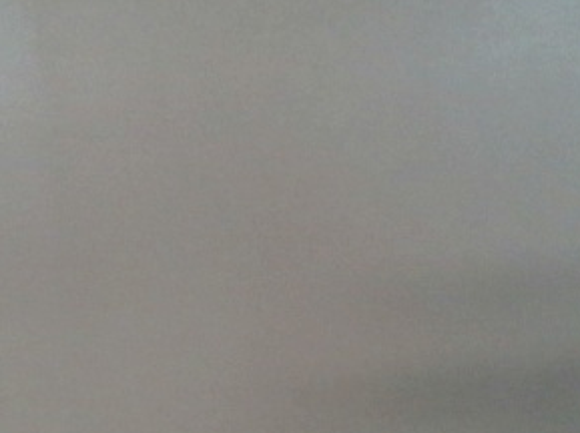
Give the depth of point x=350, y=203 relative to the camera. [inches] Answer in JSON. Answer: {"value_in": 22.4}
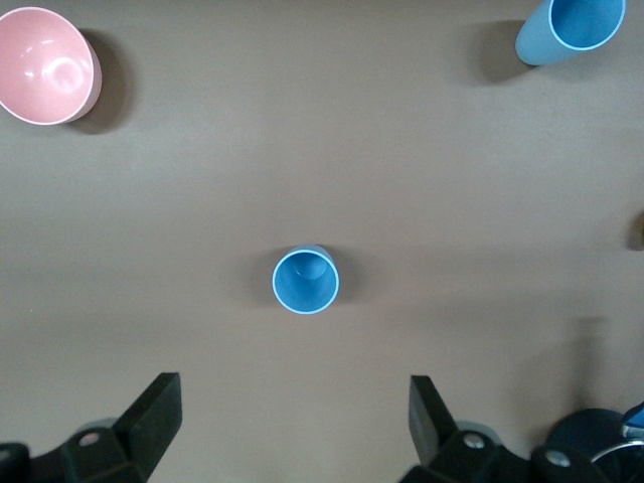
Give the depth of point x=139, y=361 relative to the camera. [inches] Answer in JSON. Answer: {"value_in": 23.5}
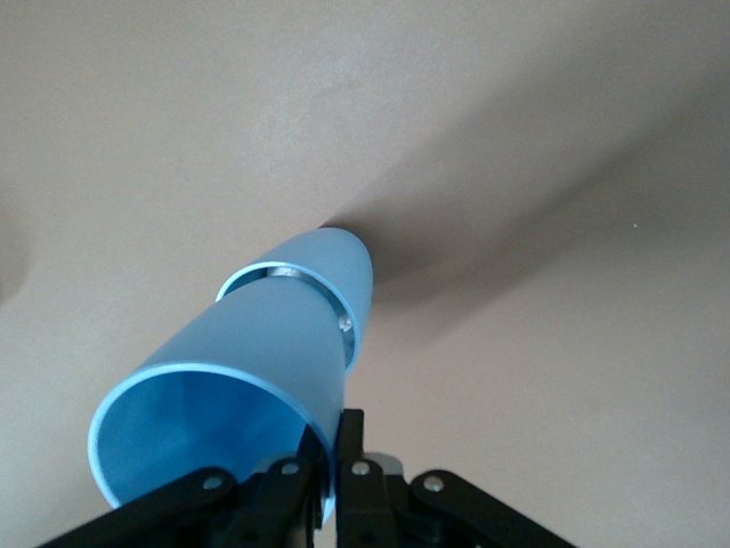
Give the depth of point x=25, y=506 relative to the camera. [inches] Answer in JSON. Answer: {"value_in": 20.7}
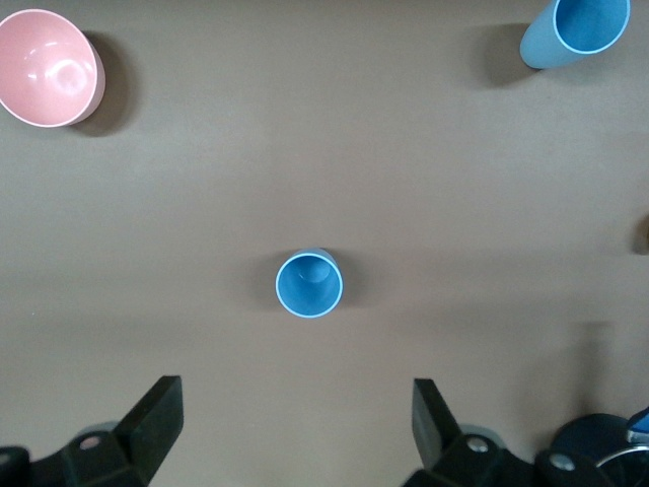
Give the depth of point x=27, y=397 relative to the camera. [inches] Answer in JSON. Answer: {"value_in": 24.1}
